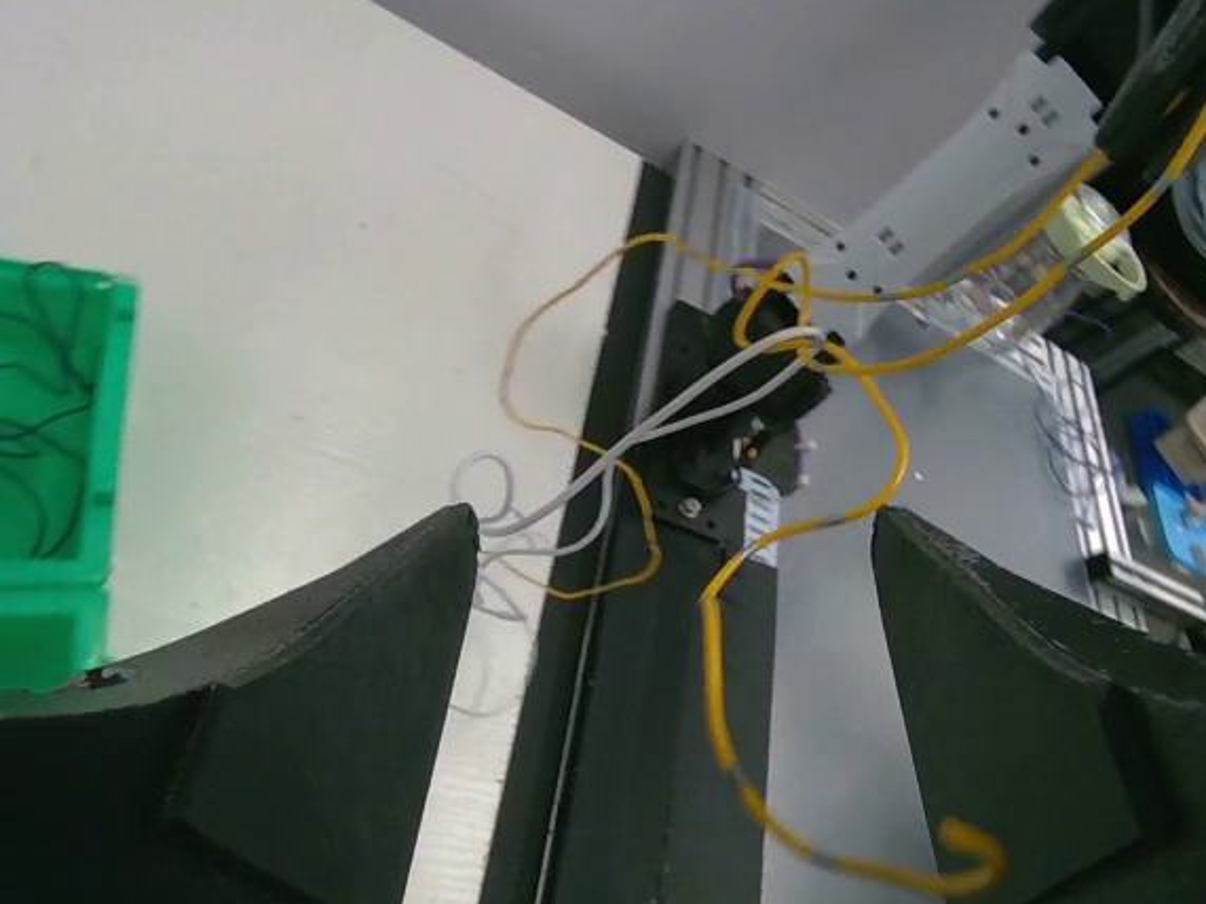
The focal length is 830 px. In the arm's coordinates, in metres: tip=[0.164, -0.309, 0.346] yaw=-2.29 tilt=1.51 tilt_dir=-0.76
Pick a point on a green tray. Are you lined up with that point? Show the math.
Green tray: at (68, 322)
Spot straight below the gripper: (295, 812)
Offset right in the picture ≈ -0.164 m
Offset up in the picture ≈ 0.204 m
Picture right, in the arm's axes = (cos(yaw), sin(yaw)) = (cos(-2.29), sin(-2.29)) = (-0.659, -0.752)
Picture up, in the arm's axes = (-sin(yaw), cos(yaw)) = (0.752, -0.659)
Move = offset right × picture right + offset up × picture up = -0.164 × (-0.659, -0.752) + 0.204 × (0.752, -0.659) = (0.261, -0.011) m
New position = tip + move = (0.164, -0.309) + (0.261, -0.011) = (0.425, -0.320) m
Length of the move = √(0.261² + (-0.011)²) = 0.261 m
Lined up (within 0.02 m)? 0.261 ≥ 0.02, so no
